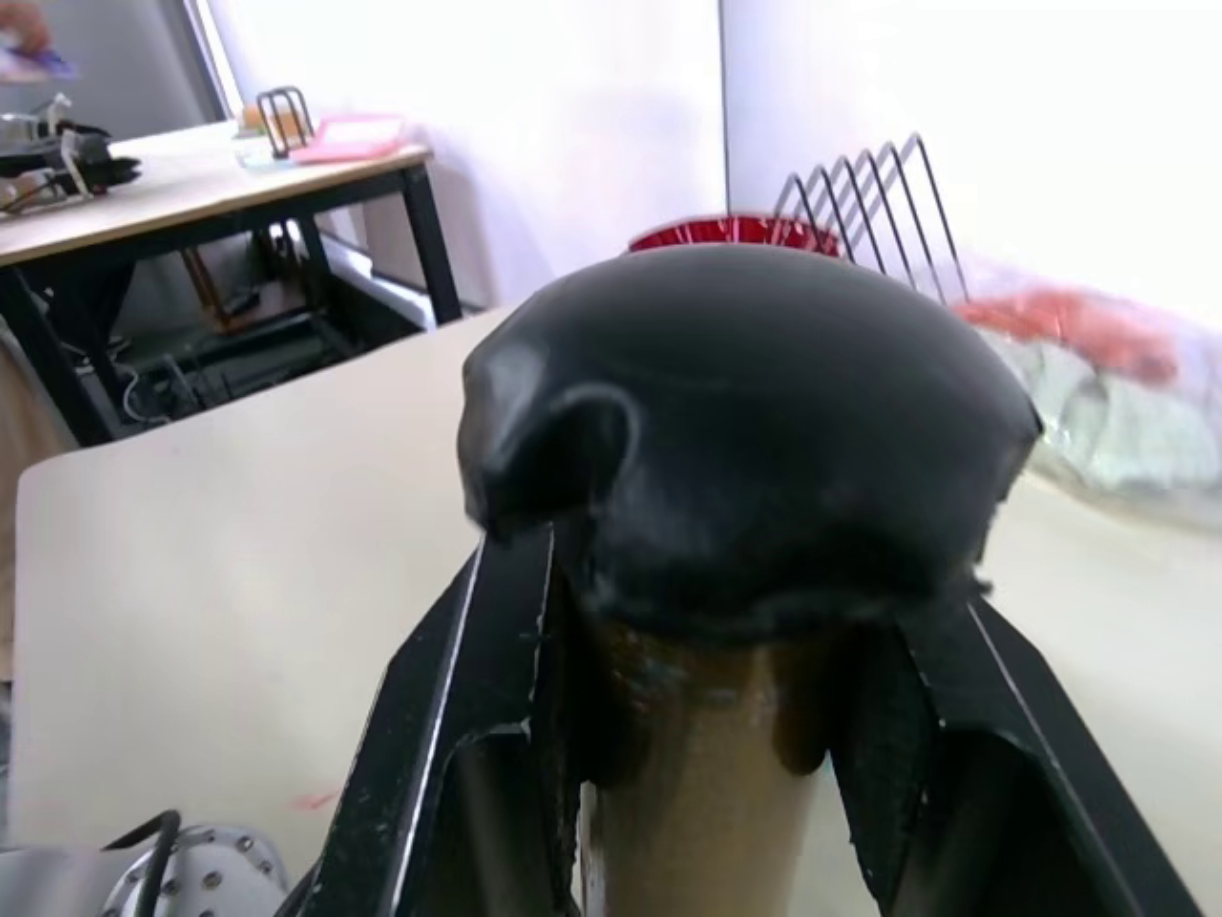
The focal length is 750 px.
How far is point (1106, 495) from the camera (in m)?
0.46
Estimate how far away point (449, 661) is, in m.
0.06
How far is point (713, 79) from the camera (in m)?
0.94
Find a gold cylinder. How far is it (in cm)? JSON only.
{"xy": [711, 734], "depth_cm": 6.6}
